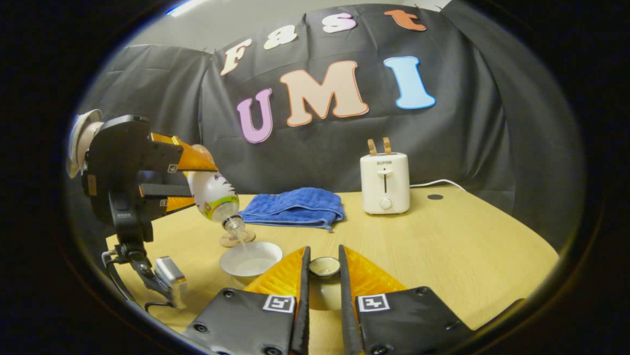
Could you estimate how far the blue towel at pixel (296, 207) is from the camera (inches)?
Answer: Approximately 19 in.
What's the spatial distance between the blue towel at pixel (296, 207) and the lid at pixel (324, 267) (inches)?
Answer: Approximately 15 in.
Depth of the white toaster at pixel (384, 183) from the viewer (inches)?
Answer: Approximately 16 in.
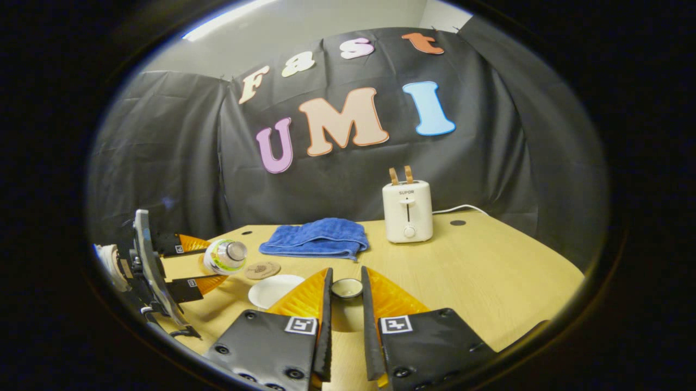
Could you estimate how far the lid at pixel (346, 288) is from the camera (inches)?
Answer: Approximately 5 in.
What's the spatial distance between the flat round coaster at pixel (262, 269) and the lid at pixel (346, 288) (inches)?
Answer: Approximately 14 in.
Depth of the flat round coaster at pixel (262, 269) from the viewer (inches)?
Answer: Approximately 15 in.
